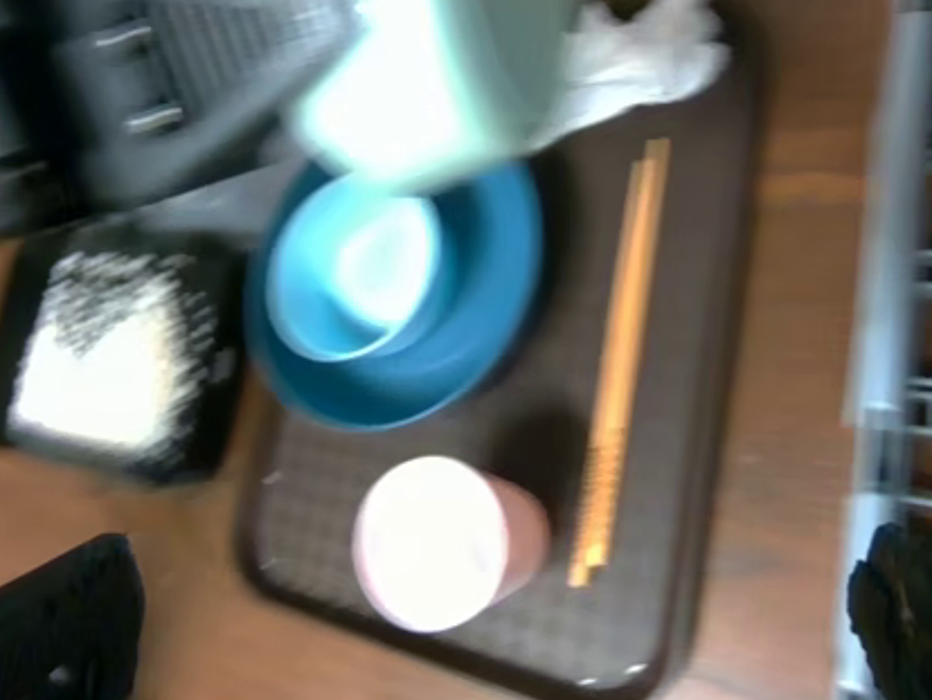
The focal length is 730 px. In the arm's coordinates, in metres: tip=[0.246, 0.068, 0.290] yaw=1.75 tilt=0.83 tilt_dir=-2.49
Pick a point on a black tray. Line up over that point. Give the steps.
Black tray: pixel (579, 647)
Going straight down, the gripper lands at: (766, 557)
Error right in the image: about -0.096 m
Error up in the image: about -0.046 m
Image right, in the arm's axes = (cos(yaw), sin(yaw)) = (cos(1.75), sin(1.75)) = (-0.178, 0.984)
Image up, in the arm's axes = (-sin(yaw), cos(yaw)) = (-0.984, -0.178)
Move = error right * image right + error up * image up = -0.096 * (-0.178, 0.984) + (-0.046) * (-0.984, -0.178) = (0.062, -0.086) m
Goal = tip + move = (0.246, 0.068) + (0.062, -0.086) = (0.308, -0.018) m
Distance to move = sqrt(0.062^2 + (-0.086)^2) = 0.106 m
Lined up before moving (within 0.02 m)? 0.106 >= 0.02, so no
